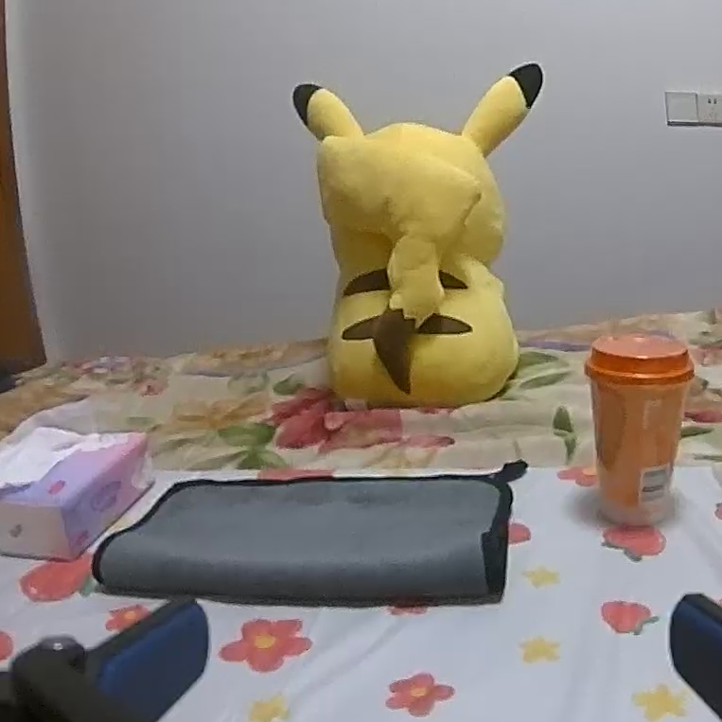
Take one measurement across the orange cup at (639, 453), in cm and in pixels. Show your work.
True size ≈ 14.4 cm
Opposite edges: (639, 334), (639, 524)
Size in the image = 524 - 334 = 190 px
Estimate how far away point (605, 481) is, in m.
0.53
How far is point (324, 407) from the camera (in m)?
0.91
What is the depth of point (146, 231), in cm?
181.4
